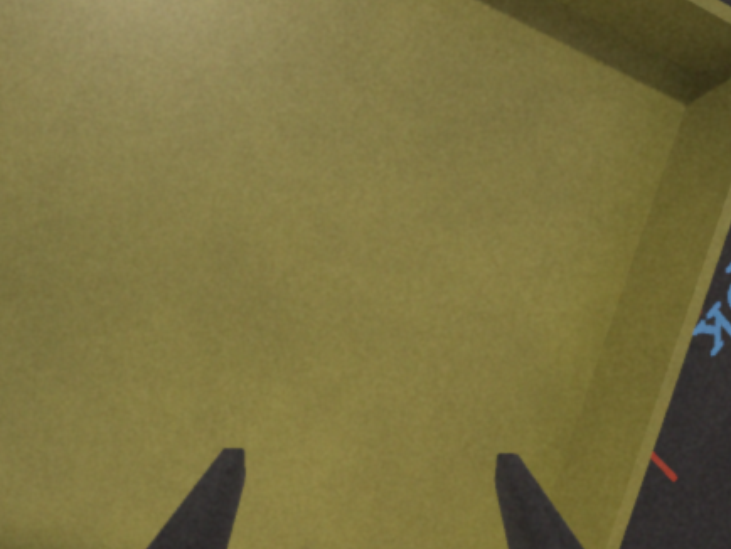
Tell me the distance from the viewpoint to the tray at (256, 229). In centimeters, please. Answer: 20.6 centimeters
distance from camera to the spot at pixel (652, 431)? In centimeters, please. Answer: 20.6 centimeters
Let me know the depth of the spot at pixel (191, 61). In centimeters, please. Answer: 19.6 centimeters
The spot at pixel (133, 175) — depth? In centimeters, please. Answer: 19.6 centimeters
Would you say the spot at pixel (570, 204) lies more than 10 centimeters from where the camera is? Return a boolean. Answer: true
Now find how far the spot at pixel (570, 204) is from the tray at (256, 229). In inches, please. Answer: 4.8 inches
